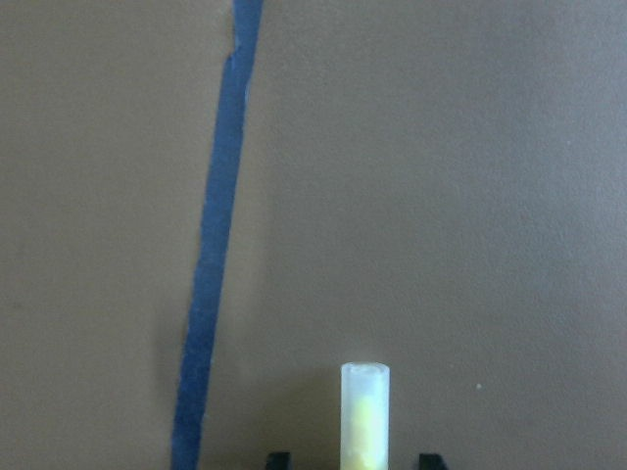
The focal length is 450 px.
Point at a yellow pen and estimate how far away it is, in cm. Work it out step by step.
Location: (365, 411)
Edges: (340, 416), (389, 416)
Size in pixels = 389 - 340 = 49 px
True size ~ 1.6 cm
Distance = focal length * true size / size in pixels = 450 * 1.6 / 49 = 14.7 cm
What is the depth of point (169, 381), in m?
0.154
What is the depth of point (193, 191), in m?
0.155
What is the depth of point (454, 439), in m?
0.156
